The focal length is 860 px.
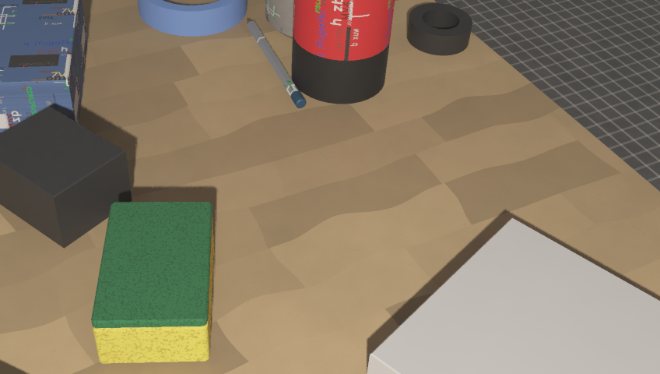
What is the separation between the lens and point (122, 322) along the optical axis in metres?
0.45

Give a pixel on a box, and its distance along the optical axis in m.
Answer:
(61, 175), 0.518 m

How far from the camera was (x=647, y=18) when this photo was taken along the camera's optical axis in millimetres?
2385

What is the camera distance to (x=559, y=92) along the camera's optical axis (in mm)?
2088

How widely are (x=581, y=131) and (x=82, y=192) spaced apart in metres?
0.37

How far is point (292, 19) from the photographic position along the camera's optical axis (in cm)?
71.0

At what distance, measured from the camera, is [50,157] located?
530 mm

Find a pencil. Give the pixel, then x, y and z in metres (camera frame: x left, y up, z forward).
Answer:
(276, 65), at (0.043, 0.097, 0.685)

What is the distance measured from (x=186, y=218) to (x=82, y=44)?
0.24 m

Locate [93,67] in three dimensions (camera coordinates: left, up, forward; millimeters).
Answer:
(189, 95, 681)

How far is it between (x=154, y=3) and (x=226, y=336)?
338 millimetres

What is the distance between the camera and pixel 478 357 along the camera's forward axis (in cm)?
46.4

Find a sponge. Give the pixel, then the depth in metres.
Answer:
[155,284], 0.467 metres

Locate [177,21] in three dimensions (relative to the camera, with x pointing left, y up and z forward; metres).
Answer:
(0.128, 0.138, 0.714)

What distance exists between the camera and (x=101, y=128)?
624 millimetres

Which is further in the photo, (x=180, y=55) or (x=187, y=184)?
(x=180, y=55)

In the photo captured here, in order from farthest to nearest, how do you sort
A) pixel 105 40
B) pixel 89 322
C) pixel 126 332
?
pixel 105 40 → pixel 89 322 → pixel 126 332

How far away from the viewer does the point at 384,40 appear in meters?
0.65

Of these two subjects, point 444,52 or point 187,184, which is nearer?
point 187,184

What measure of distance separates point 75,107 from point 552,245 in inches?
13.46
